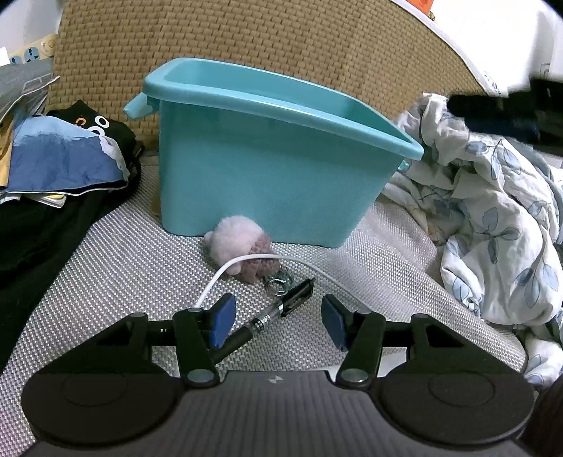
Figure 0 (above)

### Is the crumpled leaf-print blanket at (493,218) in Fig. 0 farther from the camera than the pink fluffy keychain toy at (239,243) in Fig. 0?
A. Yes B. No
A

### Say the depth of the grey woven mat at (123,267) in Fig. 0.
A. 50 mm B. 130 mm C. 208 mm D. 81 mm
C

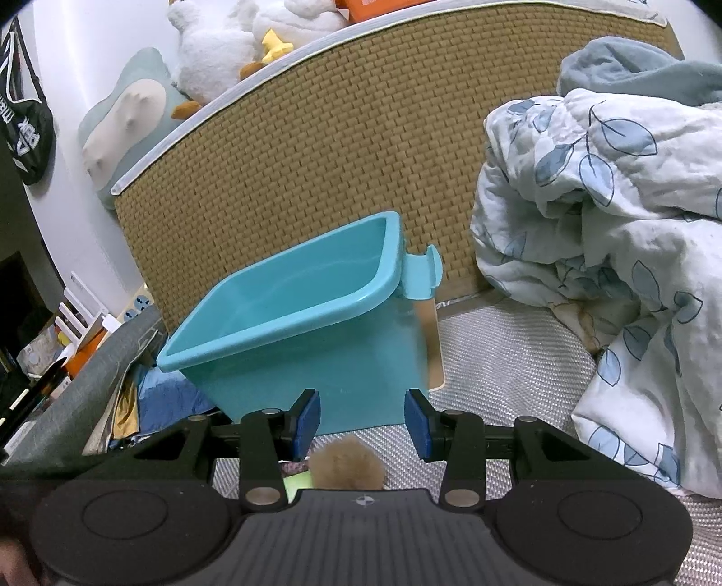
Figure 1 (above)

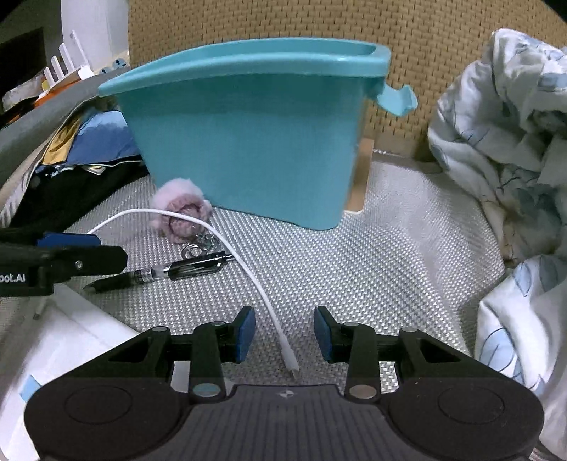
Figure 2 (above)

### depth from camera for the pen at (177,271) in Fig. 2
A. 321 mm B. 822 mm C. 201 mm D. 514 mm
C

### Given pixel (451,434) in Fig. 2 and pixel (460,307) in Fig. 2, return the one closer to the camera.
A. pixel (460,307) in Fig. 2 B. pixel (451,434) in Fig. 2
B

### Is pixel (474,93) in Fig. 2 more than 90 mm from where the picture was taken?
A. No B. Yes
B

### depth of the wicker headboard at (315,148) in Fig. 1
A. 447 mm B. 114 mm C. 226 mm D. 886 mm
A

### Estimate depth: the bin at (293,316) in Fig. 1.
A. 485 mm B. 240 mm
B

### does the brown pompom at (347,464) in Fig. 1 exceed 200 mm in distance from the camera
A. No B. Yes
B

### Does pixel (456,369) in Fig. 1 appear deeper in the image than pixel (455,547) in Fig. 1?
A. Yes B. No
A

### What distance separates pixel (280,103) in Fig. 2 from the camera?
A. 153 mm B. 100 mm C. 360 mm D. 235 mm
A

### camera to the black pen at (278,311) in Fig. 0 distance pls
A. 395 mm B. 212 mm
B

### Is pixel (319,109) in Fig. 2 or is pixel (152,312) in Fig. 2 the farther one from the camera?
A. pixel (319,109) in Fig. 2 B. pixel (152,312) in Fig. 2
B

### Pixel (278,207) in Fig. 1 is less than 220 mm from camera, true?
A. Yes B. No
B

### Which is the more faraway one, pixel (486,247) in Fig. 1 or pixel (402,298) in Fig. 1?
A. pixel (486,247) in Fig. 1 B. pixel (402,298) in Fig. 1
A

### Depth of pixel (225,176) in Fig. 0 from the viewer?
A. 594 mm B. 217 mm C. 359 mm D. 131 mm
B

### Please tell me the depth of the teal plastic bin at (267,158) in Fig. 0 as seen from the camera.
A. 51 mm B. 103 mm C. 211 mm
C

